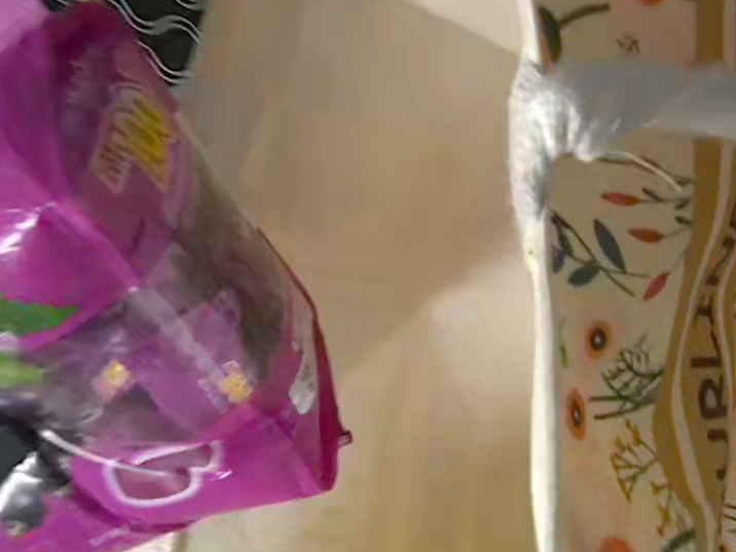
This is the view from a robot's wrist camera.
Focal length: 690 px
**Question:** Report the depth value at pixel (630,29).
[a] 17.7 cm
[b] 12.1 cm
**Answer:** a

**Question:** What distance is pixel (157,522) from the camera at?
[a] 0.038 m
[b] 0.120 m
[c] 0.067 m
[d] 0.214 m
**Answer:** d

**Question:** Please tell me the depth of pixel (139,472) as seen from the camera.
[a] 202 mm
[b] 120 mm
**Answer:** a

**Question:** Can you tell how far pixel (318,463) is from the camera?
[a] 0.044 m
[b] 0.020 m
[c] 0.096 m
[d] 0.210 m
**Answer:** d

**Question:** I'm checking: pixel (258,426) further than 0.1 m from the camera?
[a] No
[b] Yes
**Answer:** b

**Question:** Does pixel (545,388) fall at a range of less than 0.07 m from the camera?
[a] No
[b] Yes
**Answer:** a

